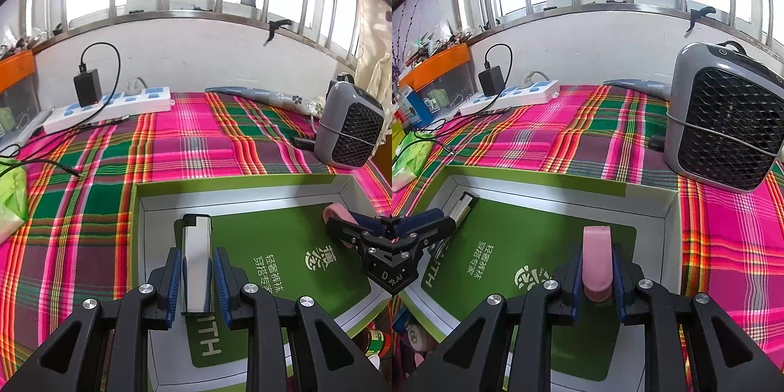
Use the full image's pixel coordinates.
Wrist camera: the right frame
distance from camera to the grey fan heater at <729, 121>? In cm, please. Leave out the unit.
10.1
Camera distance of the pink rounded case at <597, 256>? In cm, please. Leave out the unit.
10.4
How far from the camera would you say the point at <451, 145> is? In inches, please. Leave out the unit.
10.5
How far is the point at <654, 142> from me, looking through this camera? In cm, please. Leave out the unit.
20.0
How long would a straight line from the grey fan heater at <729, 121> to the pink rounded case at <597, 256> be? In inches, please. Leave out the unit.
5.4
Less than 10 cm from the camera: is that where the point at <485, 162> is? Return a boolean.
false
